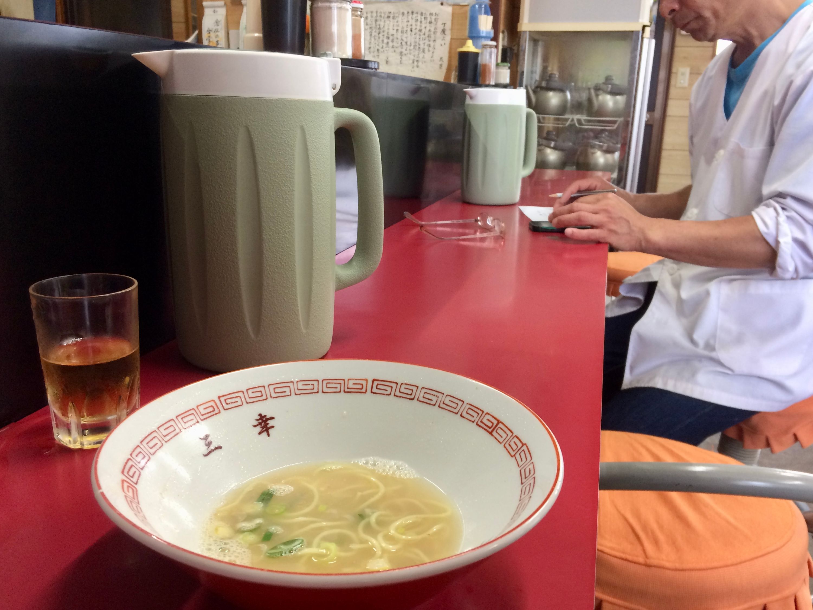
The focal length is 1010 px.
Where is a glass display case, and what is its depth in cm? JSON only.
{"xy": [585, 98], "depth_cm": 368.1}
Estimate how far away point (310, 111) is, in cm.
76.1
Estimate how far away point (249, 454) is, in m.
0.672
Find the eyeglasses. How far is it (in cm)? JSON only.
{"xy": [479, 221], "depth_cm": 154.3}
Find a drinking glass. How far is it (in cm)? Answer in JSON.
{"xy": [89, 353], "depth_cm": 69.8}
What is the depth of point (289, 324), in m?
0.797
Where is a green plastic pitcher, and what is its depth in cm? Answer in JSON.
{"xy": [258, 202], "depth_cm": 75.8}
